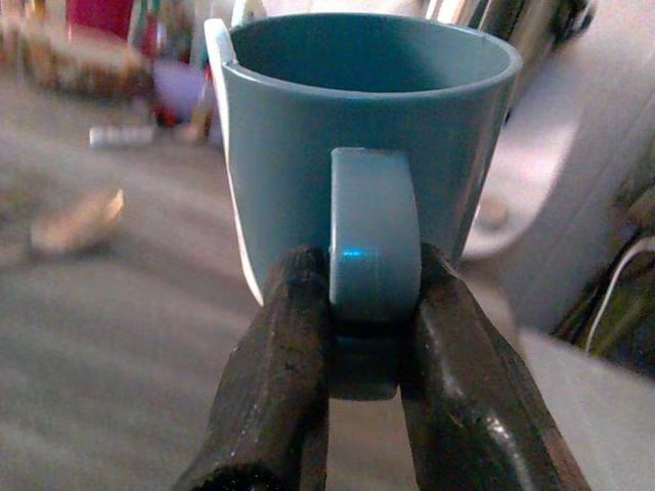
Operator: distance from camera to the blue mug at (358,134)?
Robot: Estimated at 0.084 m.
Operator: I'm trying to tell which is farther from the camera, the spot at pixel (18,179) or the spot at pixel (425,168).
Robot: I think the spot at pixel (18,179).
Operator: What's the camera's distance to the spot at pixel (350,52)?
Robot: Estimated at 0.157 m.
